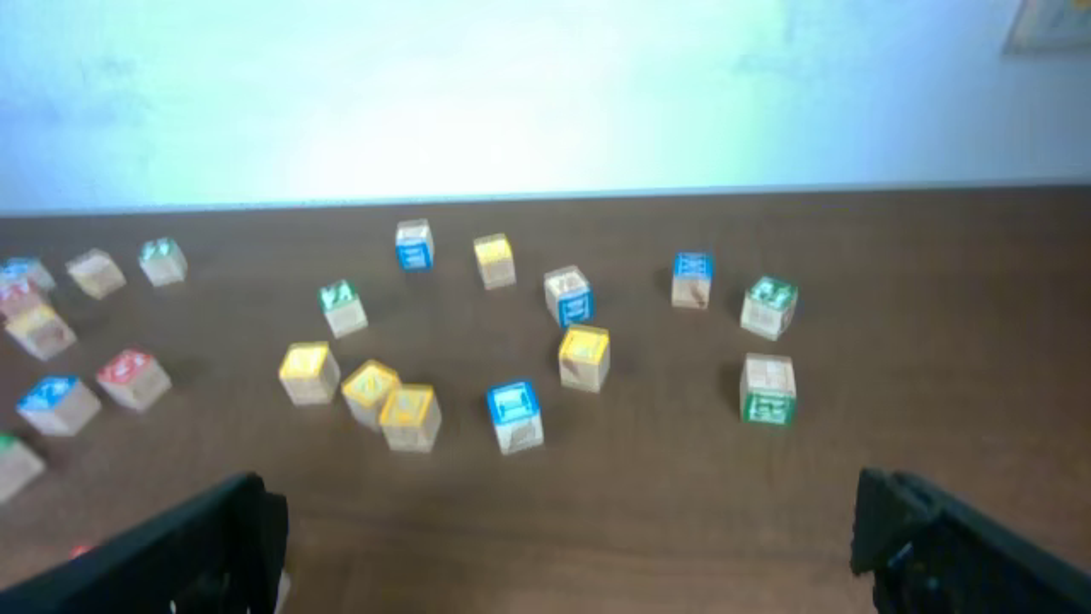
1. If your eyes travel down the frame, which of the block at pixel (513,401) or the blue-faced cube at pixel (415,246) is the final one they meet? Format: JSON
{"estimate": "the block"}
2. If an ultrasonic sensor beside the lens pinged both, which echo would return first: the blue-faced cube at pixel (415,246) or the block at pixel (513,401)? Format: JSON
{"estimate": "the block"}
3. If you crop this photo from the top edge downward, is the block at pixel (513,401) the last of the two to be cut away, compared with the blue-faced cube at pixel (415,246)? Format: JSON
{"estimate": "yes"}
